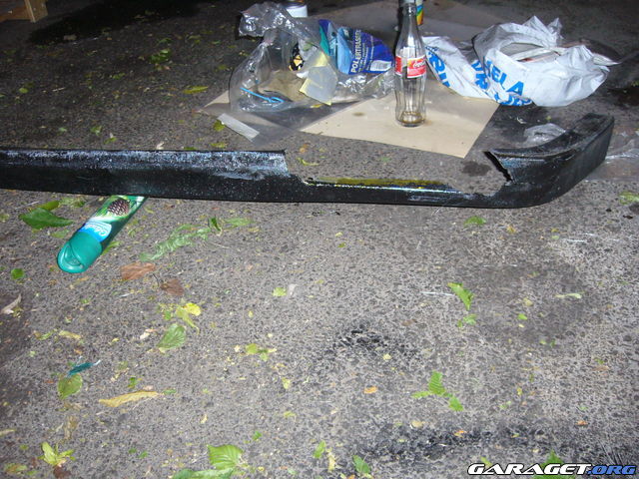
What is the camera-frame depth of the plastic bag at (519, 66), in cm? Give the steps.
Opposite edges: (426, 60), (615, 61)
Physical size parallel to the image plane ≈ 42.2 cm
Size in the image = √((615 − 426)² + (61 − 60)²) = 189 px
Focal length ≈ 650 px
Distance from the camera = focal length × physical size ÷ size in the image = 650 × 42.2 ÷ 189 = 145.1 cm
